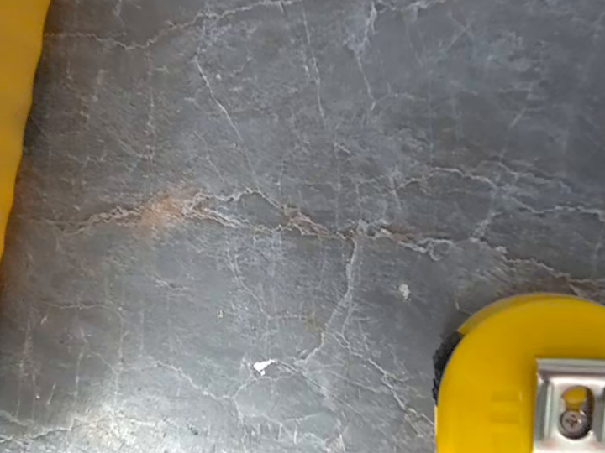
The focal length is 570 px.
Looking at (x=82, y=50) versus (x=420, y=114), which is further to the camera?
(x=82, y=50)

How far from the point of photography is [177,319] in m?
0.179

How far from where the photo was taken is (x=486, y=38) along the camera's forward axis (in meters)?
0.160

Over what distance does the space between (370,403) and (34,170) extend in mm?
131

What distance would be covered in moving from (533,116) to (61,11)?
0.150 meters

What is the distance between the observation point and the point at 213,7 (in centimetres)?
17.6

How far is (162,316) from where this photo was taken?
0.180 m

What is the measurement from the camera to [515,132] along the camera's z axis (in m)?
0.158

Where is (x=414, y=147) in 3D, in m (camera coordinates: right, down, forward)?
(0.032, -0.021, 0.163)

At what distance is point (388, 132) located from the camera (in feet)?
0.541

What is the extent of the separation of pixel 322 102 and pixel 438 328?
70 mm

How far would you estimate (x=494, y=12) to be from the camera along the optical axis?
159 mm

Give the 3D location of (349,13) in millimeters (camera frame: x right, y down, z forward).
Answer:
(13, -58, 168)

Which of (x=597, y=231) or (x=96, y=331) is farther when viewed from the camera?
(x=96, y=331)

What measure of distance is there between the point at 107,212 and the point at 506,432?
133 millimetres

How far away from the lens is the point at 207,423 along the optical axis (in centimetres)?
17.7

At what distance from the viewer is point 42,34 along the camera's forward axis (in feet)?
0.618

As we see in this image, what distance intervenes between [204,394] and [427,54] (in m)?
0.117

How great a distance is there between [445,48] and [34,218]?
141 mm

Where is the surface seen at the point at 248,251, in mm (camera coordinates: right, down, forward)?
(-17, 7, 174)

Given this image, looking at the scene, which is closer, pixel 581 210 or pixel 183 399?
pixel 581 210
